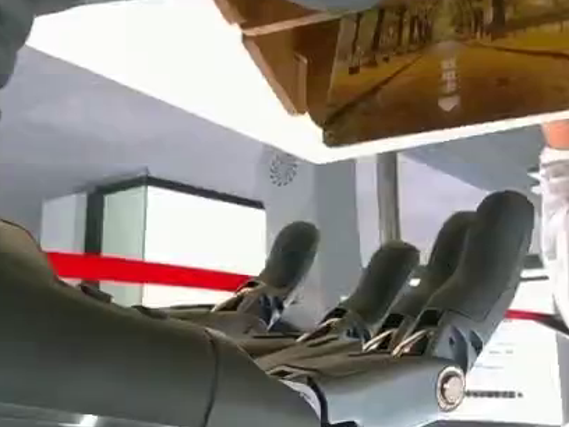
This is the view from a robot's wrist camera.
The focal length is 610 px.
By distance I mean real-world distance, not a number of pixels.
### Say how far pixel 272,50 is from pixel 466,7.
5.6 cm

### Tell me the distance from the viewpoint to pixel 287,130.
60.2 cm

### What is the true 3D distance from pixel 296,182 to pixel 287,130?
95.7 cm

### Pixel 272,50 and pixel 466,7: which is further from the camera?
Pixel 272,50

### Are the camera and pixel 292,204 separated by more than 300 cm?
No

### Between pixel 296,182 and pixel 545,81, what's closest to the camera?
Pixel 545,81

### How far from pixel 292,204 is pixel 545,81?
145.6 cm

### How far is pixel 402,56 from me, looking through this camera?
12.9 cm

